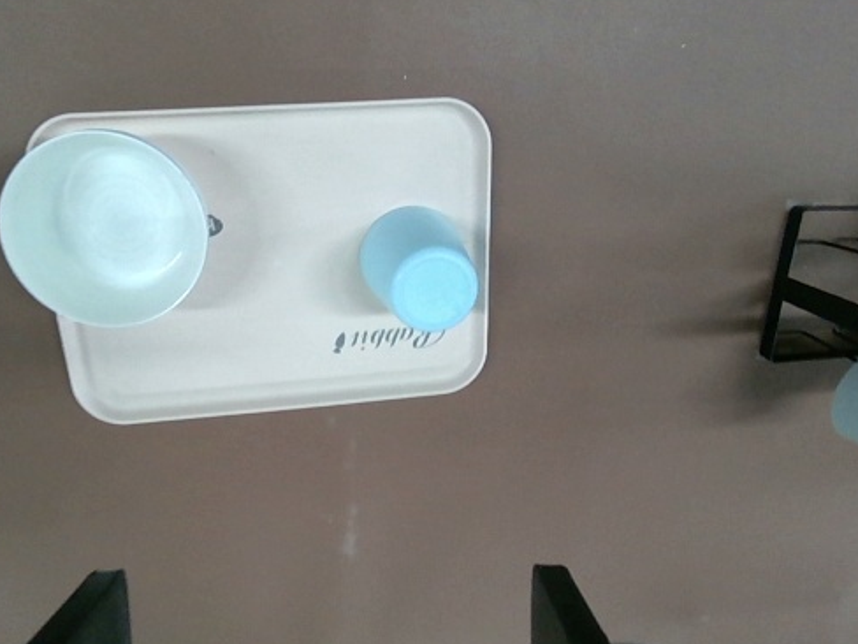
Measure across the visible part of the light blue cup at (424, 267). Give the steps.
Actual size ≈ 6.4 cm
Edges: (375, 292), (463, 248)
Apparent size = sqrt((463 - 375)^2 + (292 - 248)^2) = 98 px
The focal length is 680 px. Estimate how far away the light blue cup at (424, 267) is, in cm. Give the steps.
Distance from the camera = focal length * actual size / apparent size = 680 * 6.4 / 98 = 44.4 cm
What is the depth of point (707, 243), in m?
0.531
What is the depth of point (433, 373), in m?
0.532
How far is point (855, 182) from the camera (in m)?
0.532
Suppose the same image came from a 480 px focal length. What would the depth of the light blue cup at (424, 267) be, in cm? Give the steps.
Distance from the camera = focal length * actual size / apparent size = 480 * 6.4 / 98 = 31.3 cm
